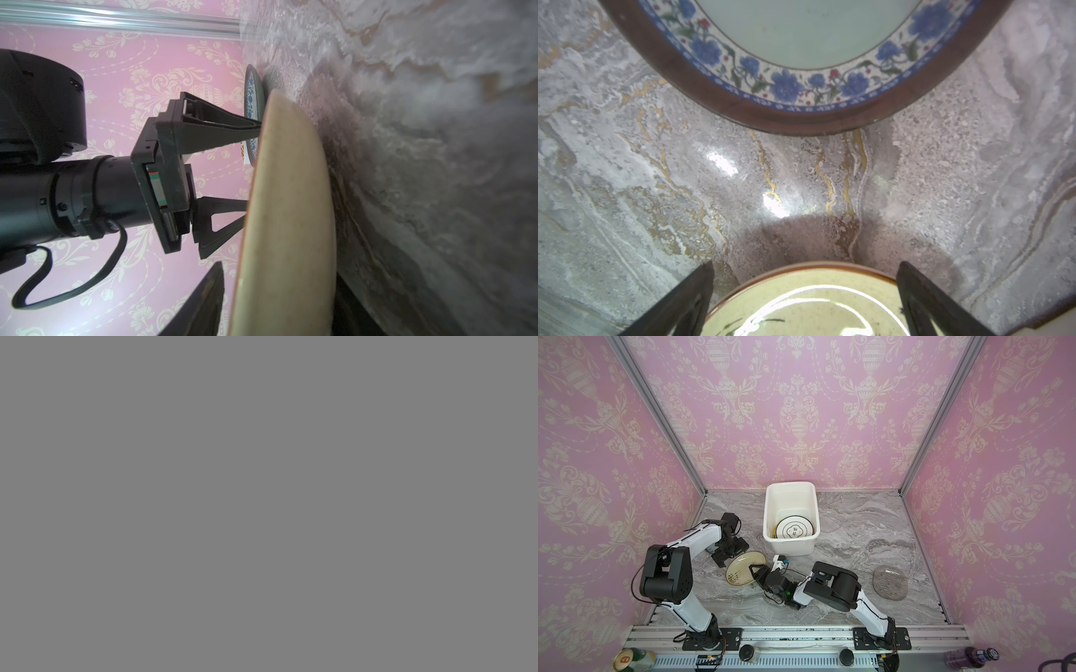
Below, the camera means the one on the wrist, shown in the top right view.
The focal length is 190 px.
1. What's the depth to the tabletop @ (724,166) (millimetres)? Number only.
103
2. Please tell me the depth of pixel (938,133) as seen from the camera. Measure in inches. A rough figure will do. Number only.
4
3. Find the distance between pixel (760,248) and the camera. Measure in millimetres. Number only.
122
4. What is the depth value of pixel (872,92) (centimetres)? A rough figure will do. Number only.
8
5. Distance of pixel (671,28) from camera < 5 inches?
Yes.
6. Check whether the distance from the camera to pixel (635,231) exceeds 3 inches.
Yes.
